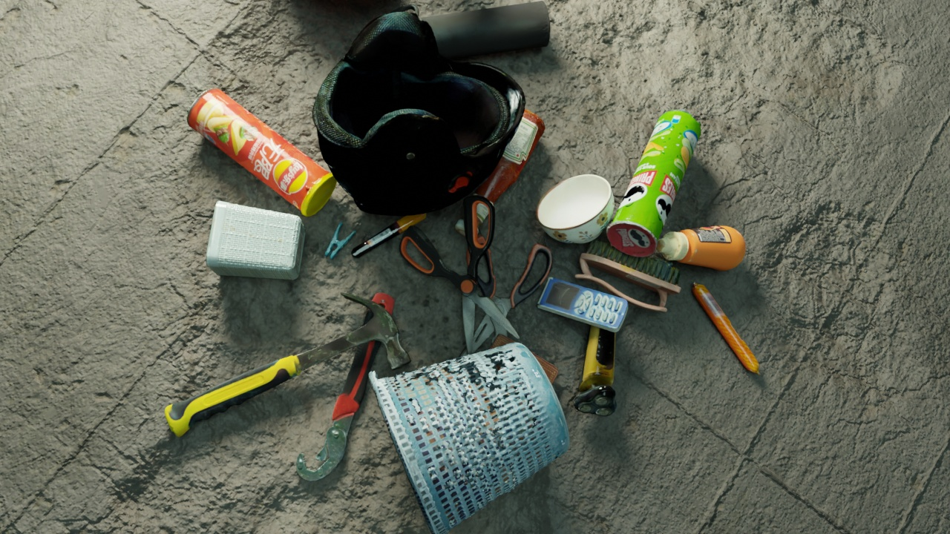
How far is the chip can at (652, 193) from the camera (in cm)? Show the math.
Edges: (681, 110), (626, 254)
Physical span across the view ≈ 22.3 cm
Span in pixels = √((681 − 626)² + (254 − 110)²) = 154 px
Focal length ≈ 680 px
Distance = focal length × physical span / span in pixels = 680 × 22.3 / 154 = 98.5 cm
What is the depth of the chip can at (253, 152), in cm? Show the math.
Edges: (197, 99), (327, 201)
Physical span across the view ≈ 23.4 cm
Span in pixels = √((327 − 197)² + (201 − 99)²) = 165 px
Distance = focal length × physical span / span in pixels = 680 × 23.4 / 165 = 96.4 cm
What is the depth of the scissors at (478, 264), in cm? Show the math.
Edges: (412, 226), (478, 349)
Physical span across the view ≈ 19.6 cm
Span in pixels = √((478 − 412)² + (349 − 226)²) = 140 px
Distance = focal length × physical span / span in pixels = 680 × 19.6 / 140 = 95.2 cm
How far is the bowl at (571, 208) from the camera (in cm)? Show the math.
Edges: (536, 208), (615, 207)
Physical span across the view ≈ 11.3 cm
Span in pixels = √((615 − 536)² + (208 − 207)²) = 79 px
Distance = focal length × physical span / span in pixels = 680 × 11.3 / 79 = 97.3 cm
